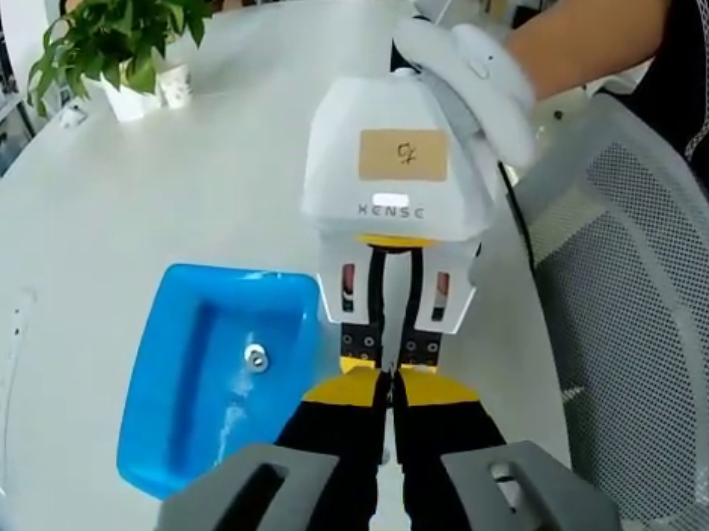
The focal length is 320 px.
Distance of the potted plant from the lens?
That's 0.326 meters.
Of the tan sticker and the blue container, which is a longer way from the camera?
That would be the blue container.
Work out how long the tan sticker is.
0.025 meters.
